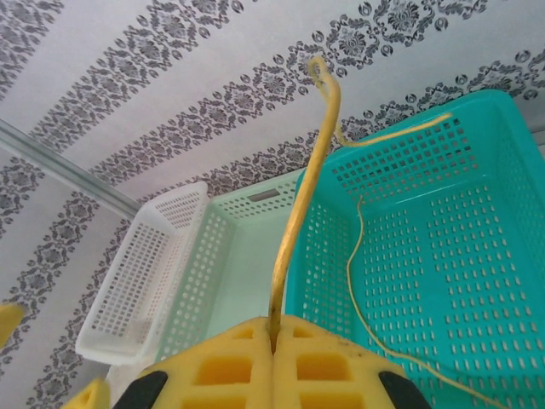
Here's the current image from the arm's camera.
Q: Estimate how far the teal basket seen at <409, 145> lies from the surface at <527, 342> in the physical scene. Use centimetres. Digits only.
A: 23.6
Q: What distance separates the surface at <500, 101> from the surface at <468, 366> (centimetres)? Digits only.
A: 26.4
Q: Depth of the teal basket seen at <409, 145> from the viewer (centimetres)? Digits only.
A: 41.0
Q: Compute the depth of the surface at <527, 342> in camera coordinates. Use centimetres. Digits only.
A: 30.4
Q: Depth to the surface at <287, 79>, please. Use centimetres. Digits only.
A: 45.0
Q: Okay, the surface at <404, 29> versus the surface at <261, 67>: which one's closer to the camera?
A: surface at <404, 29>
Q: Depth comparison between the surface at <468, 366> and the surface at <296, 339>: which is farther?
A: surface at <468, 366>
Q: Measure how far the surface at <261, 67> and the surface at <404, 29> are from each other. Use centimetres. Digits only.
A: 17.7
